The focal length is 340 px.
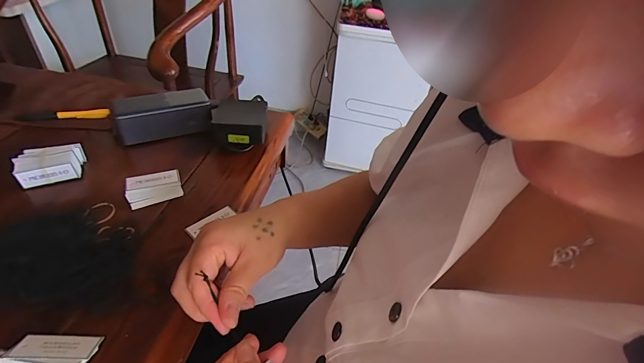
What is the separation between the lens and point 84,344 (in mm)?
270

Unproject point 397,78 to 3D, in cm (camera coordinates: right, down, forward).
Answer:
(30.7, -41.7, 138.6)

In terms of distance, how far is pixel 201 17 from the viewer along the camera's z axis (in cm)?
93.7

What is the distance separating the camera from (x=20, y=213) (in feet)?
1.192

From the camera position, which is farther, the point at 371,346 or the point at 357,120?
the point at 357,120

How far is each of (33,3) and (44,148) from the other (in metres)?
1.150

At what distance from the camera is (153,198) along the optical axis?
0.400 meters

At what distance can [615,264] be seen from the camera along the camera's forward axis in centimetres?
13.4

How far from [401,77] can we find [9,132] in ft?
4.035

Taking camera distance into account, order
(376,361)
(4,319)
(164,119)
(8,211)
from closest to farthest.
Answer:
1. (376,361)
2. (4,319)
3. (8,211)
4. (164,119)

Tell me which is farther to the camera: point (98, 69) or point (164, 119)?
point (98, 69)

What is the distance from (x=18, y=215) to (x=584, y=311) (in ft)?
1.579

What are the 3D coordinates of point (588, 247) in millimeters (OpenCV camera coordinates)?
(113, 28, 145)

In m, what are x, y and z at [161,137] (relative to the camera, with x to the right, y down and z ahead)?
(-0.238, -0.064, 0.503)

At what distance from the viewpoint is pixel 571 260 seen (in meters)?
0.148

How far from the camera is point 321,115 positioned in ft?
5.977

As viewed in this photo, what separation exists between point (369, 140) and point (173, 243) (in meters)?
1.255

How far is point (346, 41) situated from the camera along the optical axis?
129.3 cm

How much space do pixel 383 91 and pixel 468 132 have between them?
4.107 ft

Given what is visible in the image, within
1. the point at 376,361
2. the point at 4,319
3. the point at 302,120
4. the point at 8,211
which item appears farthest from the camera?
the point at 302,120

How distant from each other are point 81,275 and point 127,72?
4.030 ft

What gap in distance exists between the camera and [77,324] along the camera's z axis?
285 millimetres

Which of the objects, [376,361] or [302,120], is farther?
[302,120]
